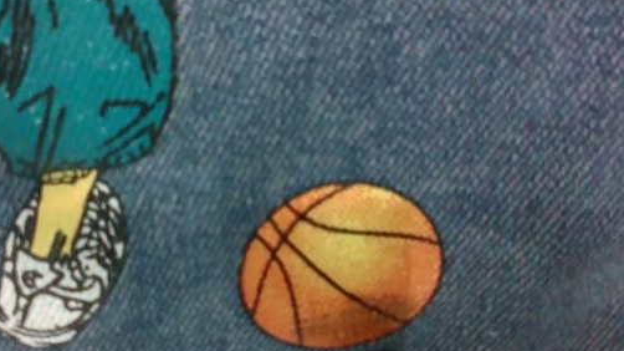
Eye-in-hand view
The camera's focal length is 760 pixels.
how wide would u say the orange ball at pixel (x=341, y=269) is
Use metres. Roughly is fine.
Probably around 0.03 metres.
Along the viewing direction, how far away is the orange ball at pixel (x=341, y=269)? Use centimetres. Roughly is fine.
Roughly 11 centimetres from the viewpoint.
